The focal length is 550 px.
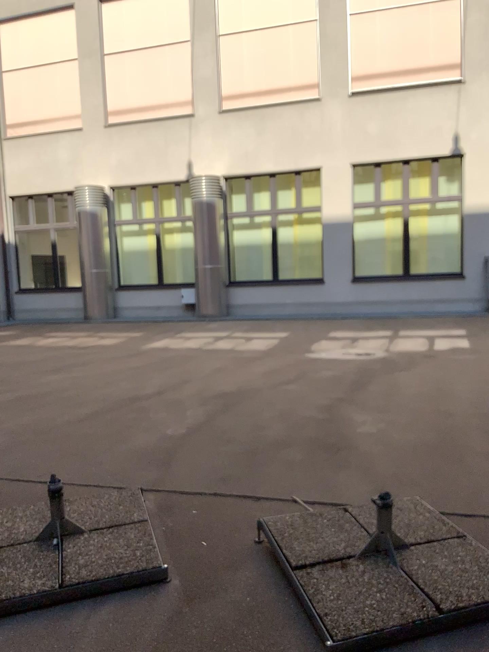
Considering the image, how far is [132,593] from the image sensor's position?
2.25m

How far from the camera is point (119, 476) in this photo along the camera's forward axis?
3455 mm

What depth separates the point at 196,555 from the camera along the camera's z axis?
8.11ft

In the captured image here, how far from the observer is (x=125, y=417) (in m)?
4.80

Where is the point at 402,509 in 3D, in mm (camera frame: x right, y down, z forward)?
(745, 880, 2613)

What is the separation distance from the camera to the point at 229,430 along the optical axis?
439cm

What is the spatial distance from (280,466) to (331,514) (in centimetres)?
95

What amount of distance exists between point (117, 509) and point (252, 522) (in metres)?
0.67

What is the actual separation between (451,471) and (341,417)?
4.46 feet

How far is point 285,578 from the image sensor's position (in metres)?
2.26

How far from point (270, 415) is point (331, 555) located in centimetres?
254

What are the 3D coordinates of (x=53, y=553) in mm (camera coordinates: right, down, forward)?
(-835, 994, 2391)

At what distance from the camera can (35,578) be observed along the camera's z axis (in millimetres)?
2254

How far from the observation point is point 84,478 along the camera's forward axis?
3418 millimetres

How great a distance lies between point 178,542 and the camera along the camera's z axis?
2.58m

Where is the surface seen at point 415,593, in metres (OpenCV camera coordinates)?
(0.63, 0.99, 2.03)
